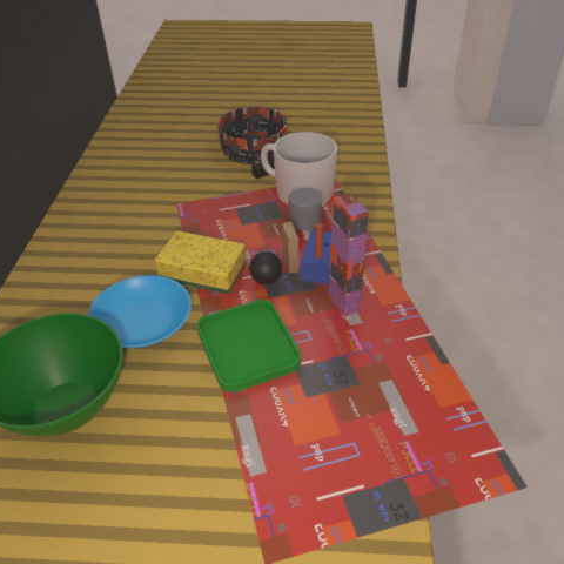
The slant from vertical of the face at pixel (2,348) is 17 deg.
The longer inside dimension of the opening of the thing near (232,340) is 11 cm.
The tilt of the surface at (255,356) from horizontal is 0 deg.
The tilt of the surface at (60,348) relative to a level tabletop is 58 deg.
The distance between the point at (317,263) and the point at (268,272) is 6 cm.
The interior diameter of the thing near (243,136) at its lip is 11 cm.
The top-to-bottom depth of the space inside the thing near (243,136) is 4 cm.
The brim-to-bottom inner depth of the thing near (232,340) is 1 cm.
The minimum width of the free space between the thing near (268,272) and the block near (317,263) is 2 cm.
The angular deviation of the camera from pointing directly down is 48 deg.
